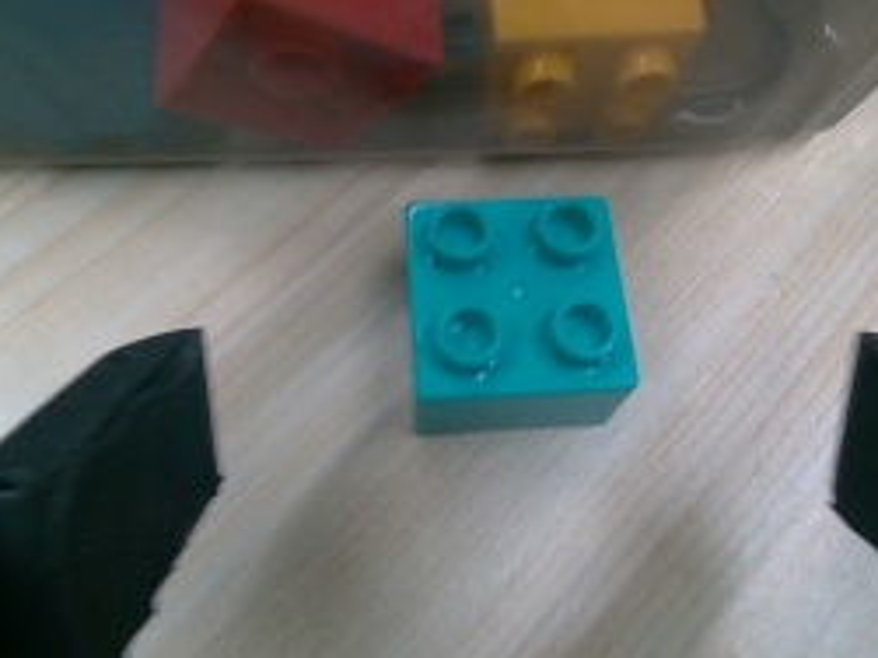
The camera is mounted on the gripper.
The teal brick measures 3 cm across.
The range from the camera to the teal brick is 11 cm.
